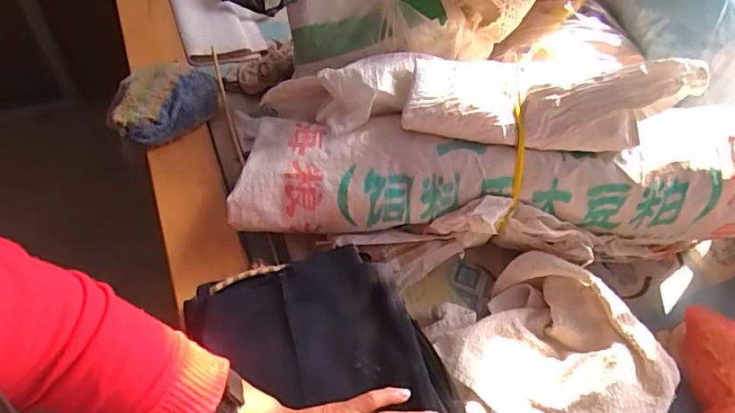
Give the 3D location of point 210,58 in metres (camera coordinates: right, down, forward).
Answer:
(-0.279, -0.265, 0.959)

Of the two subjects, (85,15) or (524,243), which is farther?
(85,15)

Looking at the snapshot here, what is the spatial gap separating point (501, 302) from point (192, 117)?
540 millimetres

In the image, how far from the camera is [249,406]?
1.458 ft

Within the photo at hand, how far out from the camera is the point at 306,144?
0.662 meters

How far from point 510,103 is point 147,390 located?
481mm

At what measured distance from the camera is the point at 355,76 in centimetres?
66.9

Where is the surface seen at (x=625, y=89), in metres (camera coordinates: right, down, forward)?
(0.290, -0.131, 0.575)

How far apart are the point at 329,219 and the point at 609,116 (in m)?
0.346

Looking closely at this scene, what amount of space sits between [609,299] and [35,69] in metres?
1.944

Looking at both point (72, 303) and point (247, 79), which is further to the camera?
point (247, 79)

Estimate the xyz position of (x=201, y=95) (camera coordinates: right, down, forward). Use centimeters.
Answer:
(-26.8, -18.1, 87.3)

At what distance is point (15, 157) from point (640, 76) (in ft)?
6.967

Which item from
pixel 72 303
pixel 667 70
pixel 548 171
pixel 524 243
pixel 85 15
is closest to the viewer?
pixel 72 303

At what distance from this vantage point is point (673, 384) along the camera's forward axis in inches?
23.11

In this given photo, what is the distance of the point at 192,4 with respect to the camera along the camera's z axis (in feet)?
3.500

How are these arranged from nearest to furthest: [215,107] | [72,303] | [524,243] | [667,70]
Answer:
[72,303], [667,70], [524,243], [215,107]

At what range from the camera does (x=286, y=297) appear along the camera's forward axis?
58.8 cm

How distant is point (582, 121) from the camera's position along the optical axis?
589mm

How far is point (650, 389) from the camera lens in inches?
22.99

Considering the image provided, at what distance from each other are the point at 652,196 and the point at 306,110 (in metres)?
0.474

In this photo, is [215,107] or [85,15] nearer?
[215,107]

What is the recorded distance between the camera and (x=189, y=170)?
77.2 cm
